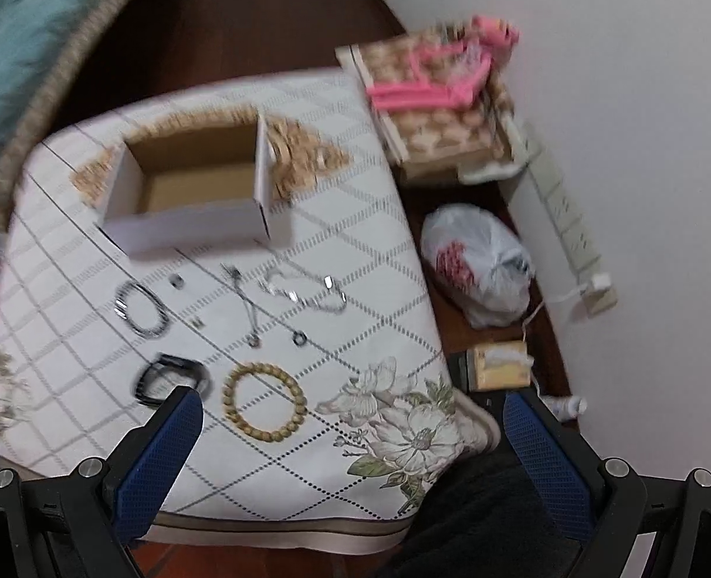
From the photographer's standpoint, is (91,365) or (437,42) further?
(437,42)

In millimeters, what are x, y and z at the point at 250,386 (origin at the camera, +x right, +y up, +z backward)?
(-100, -93, -328)

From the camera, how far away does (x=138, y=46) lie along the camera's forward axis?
120.6cm

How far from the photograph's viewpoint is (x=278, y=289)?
0.37m

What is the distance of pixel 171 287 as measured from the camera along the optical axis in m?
0.36

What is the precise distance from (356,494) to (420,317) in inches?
7.38

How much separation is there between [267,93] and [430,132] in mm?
426

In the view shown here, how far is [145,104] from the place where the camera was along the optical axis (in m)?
0.46

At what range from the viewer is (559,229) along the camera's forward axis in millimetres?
687

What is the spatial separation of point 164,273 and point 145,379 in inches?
4.69

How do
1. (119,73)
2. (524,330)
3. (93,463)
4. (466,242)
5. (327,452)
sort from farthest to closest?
(119,73), (524,330), (466,242), (327,452), (93,463)

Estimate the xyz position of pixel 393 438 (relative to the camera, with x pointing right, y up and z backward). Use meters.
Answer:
(0.036, -0.141, -0.321)

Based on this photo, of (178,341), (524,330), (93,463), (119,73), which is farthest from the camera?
(119,73)

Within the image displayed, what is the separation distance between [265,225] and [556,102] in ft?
2.09

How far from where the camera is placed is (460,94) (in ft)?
2.22

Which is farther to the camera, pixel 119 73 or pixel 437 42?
pixel 119 73

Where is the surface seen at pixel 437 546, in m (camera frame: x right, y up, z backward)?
(0.079, -0.245, -0.276)

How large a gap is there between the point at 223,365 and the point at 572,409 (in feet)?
2.22

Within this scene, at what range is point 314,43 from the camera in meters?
1.23

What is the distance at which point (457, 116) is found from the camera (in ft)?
2.60

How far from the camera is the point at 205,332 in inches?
13.50

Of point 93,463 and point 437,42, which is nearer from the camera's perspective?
point 93,463

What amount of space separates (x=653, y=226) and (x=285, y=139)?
0.58 m
